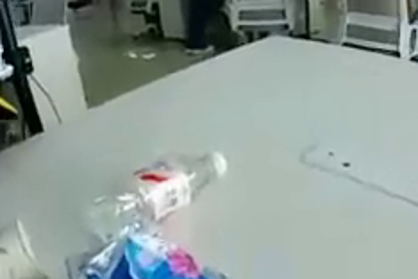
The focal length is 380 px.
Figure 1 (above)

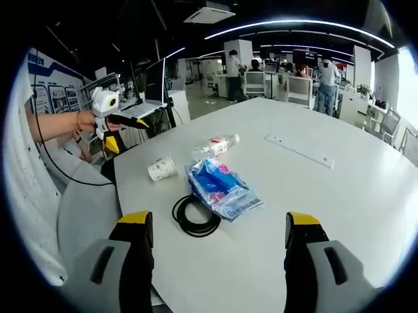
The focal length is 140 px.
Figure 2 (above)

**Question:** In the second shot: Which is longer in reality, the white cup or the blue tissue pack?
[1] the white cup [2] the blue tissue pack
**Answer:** 2

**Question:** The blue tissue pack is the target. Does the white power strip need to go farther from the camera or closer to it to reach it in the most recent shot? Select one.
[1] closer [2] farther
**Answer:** 1

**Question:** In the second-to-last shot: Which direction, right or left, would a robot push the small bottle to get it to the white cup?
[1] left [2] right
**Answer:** 1

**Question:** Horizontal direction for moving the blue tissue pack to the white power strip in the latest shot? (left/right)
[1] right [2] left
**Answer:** 1

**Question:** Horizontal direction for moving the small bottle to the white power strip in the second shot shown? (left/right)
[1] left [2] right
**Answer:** 2

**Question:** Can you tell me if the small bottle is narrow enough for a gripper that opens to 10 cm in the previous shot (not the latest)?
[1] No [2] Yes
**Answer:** 2

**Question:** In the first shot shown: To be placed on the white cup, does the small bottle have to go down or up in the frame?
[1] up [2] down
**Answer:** 2

